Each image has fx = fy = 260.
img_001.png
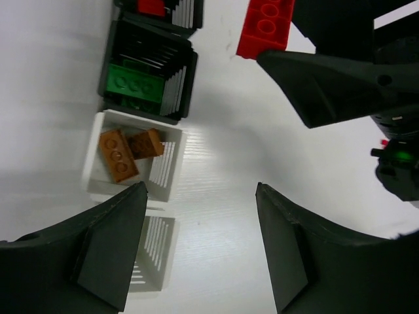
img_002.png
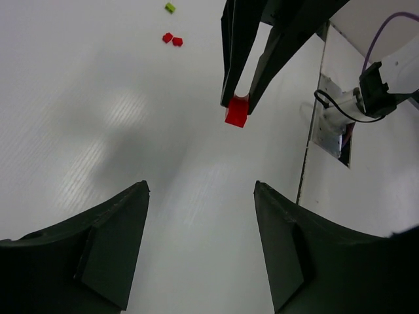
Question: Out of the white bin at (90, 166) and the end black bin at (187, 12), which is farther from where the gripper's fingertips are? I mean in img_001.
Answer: the end black bin

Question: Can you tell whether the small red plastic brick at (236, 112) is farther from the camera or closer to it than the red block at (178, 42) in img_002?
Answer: closer

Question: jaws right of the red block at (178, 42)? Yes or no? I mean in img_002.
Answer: yes

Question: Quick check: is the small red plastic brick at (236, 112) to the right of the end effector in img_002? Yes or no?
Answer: yes

